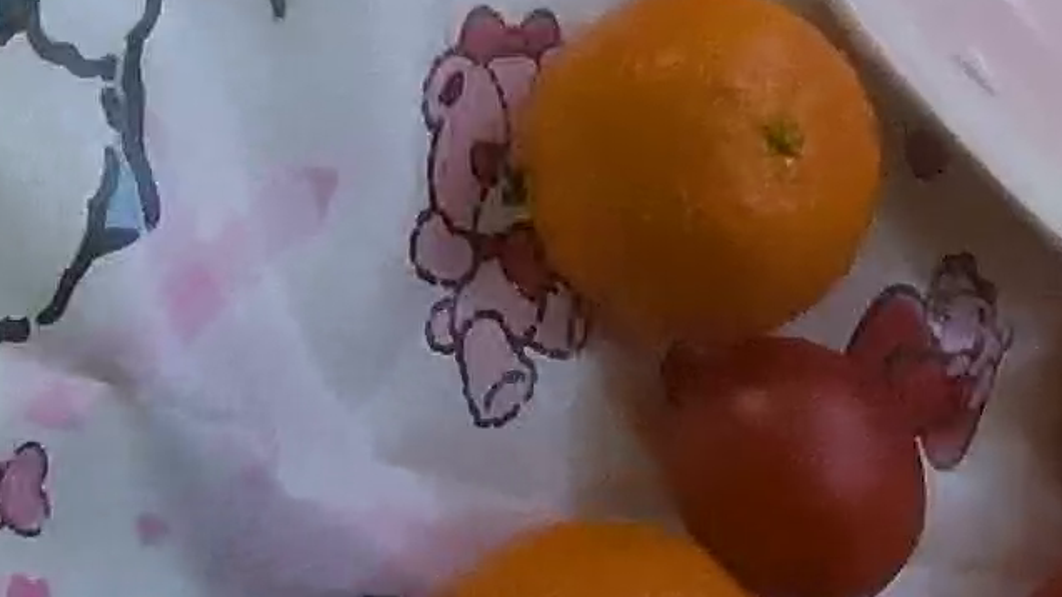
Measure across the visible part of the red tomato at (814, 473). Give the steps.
True size ≈ 3.3 cm
Edges: (664, 473), (924, 473)
Size in pixels = 924 - 664 = 260 px
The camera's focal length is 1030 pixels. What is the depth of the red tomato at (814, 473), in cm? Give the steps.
Distance = focal length * true size / size in pixels = 1030 * 3.3 / 260 = 13.1 cm
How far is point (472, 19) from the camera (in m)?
0.124
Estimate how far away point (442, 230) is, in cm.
12.4
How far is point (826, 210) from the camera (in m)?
0.112
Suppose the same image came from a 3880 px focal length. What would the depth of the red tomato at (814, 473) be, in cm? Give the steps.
Distance = focal length * true size / size in pixels = 3880 * 3.3 / 260 = 49.2 cm
